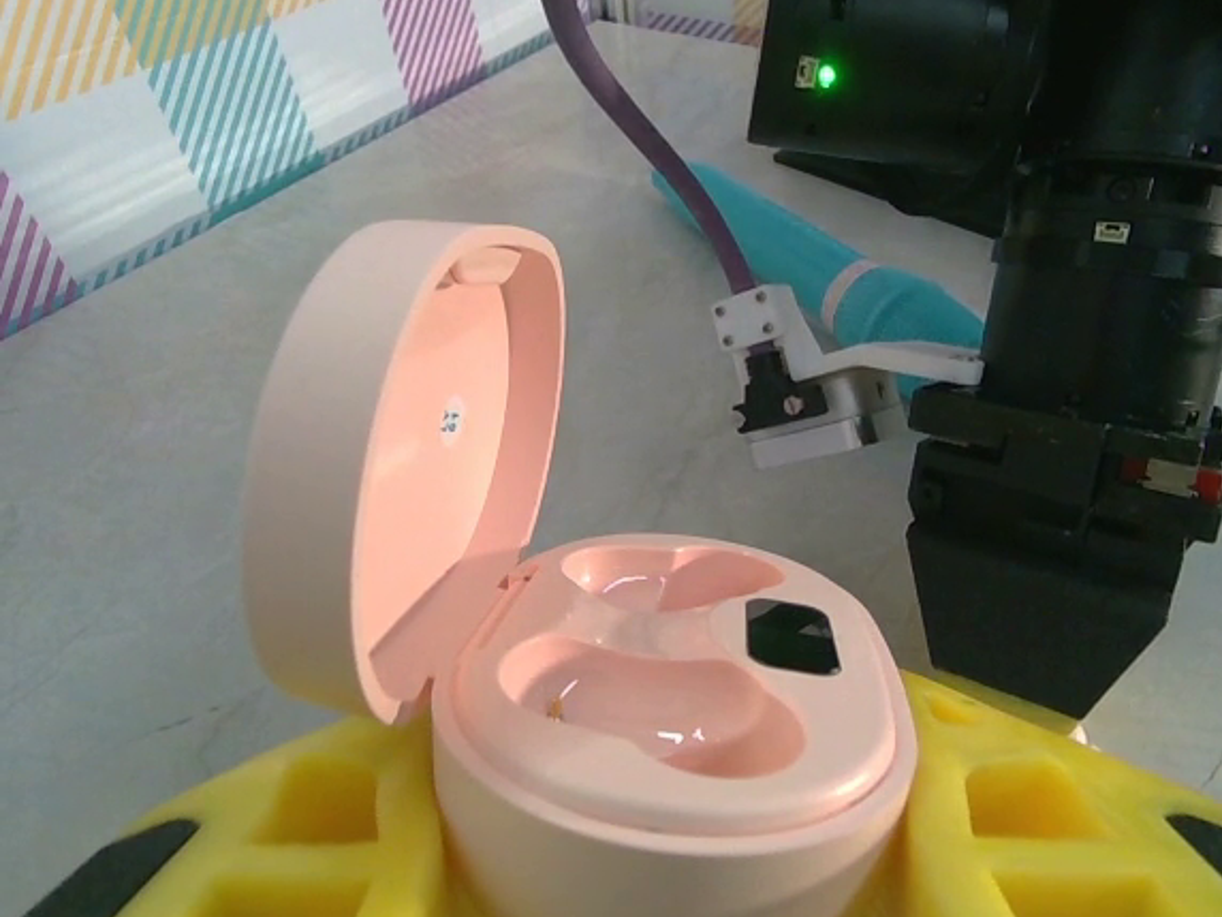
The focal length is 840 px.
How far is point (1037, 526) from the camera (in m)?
0.199
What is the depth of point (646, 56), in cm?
65.6
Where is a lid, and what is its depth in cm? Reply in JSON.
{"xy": [349, 612], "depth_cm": 6.7}
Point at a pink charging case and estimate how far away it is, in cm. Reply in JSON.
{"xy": [676, 736], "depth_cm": 7.2}
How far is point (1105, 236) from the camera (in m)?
0.190
